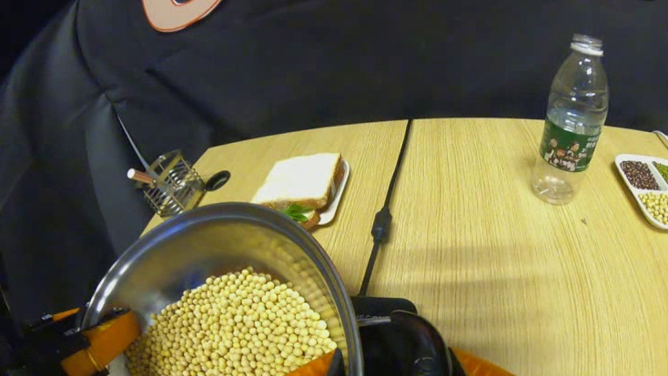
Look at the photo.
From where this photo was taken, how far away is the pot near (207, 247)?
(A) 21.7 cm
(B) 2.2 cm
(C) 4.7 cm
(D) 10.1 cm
(A)
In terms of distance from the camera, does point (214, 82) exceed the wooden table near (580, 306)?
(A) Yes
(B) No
(A)
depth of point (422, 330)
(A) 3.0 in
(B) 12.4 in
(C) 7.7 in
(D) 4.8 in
(D)
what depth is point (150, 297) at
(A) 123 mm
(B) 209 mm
(B)
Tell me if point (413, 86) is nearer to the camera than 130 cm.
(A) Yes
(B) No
(A)
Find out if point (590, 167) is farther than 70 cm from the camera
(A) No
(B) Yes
(A)
